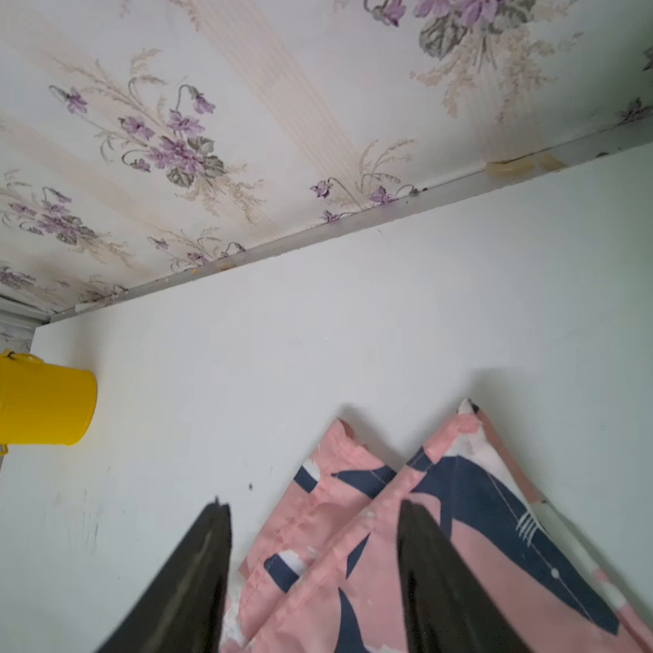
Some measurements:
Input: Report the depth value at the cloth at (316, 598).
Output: 26.1 centimetres.
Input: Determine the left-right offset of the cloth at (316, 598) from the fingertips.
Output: 0.8 centimetres right.
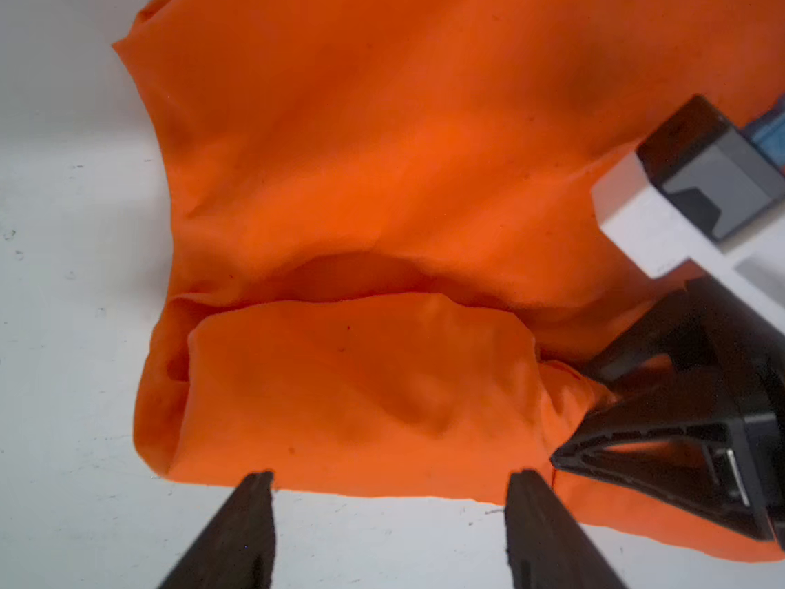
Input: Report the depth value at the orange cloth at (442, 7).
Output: 18.2 centimetres.
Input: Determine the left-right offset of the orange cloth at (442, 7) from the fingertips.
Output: 1.8 centimetres right.
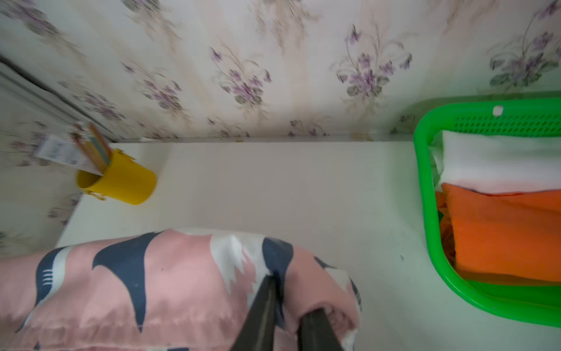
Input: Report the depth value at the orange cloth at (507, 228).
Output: 25.3 centimetres.
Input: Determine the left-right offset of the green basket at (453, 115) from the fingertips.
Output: 28.3 centimetres right.
